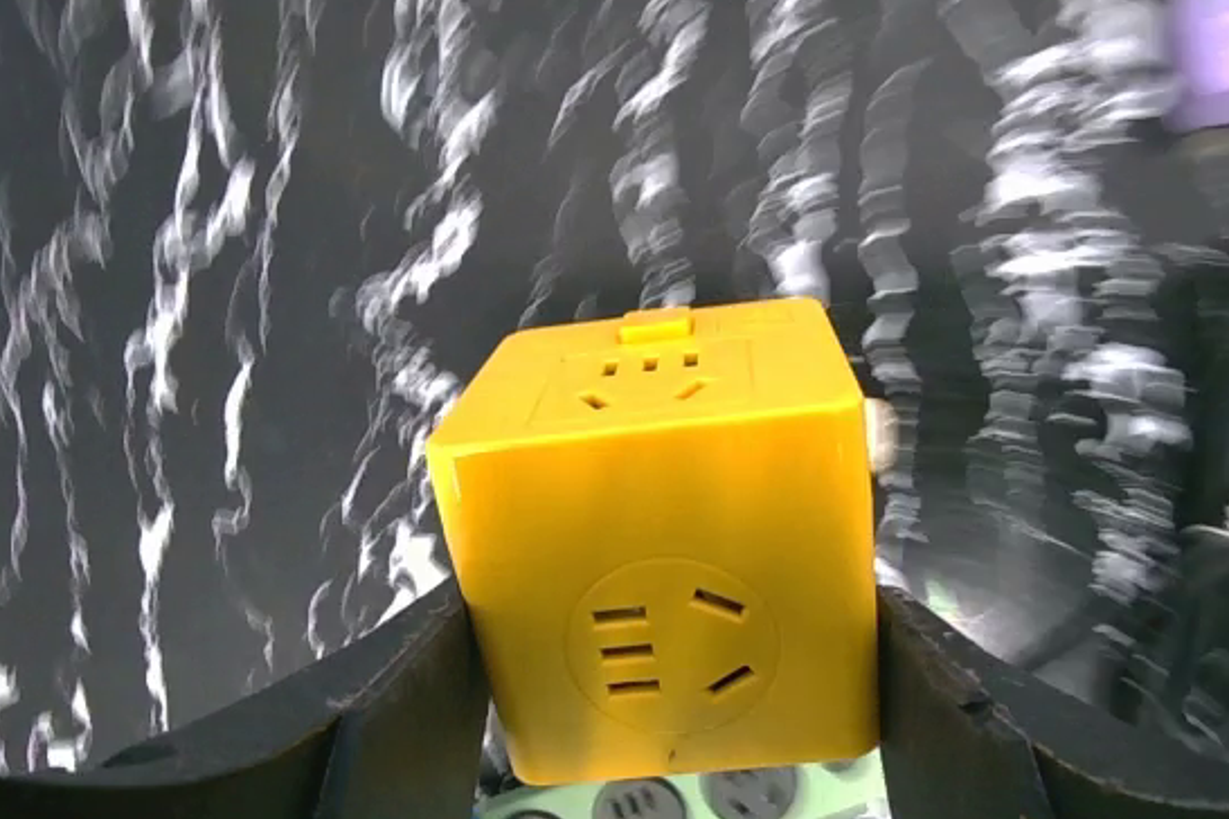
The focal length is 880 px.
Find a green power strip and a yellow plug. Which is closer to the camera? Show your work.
Green power strip: at (833, 790), depth: about 32.6 cm
Yellow plug: at (653, 475), depth: about 11.8 cm
Compare the depths: 11.8 < 32.6
Closer to the camera: yellow plug
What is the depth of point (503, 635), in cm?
12.7
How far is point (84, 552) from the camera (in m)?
0.398
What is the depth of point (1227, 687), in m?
0.340
